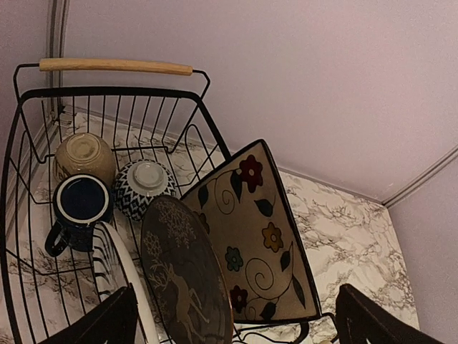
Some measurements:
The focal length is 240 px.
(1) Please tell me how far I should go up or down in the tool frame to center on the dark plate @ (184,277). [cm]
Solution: down 12.2
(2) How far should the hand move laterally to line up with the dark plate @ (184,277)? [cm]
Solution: left 5.6
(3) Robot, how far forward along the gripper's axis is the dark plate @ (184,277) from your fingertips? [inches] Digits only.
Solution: 4.7
